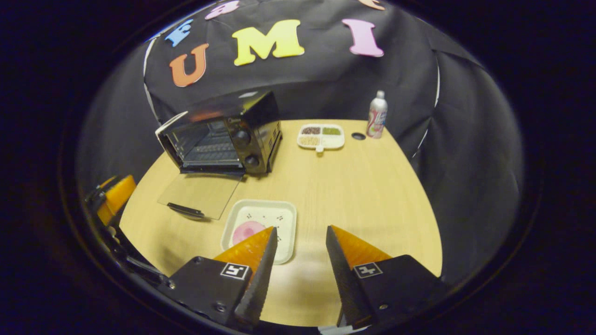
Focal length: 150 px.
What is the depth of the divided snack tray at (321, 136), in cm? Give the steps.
Real size ≈ 15.7 cm
Edges: (297, 137), (344, 138)
Size in the image = √((344 - 297)² + (138 - 137)²) = 47 px
Depth = focal length × real size / size in the image = 150 × 15.7 / 47 = 50.1 cm
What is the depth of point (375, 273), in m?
0.056
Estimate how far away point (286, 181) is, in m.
0.374
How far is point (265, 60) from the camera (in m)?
0.499
